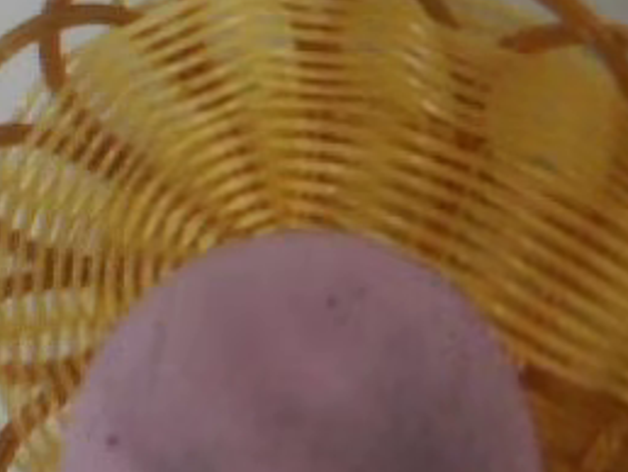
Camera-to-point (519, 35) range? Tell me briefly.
About 181 mm.
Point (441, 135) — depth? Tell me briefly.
Looks like 204 mm.
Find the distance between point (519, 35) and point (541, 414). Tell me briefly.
Approximately 64 mm.
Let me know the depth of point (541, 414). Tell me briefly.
Roughly 206 mm from the viewpoint.
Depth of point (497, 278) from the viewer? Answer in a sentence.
I'd say 207 mm.
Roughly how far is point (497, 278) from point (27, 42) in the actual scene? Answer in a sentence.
The distance is about 85 mm.
